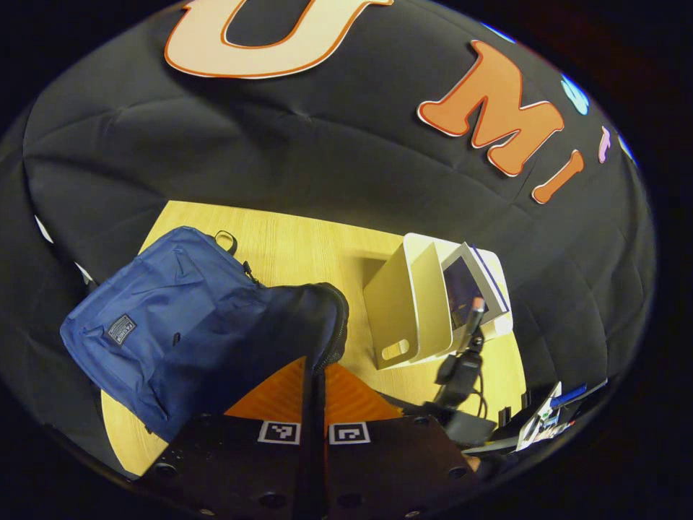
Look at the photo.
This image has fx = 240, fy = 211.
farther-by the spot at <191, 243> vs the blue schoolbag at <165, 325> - 69 millimetres
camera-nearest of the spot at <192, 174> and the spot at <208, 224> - the spot at <192, 174>
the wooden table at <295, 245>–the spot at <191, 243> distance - 274 millimetres
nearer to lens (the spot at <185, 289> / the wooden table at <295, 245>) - the spot at <185, 289>
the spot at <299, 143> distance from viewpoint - 375 millimetres
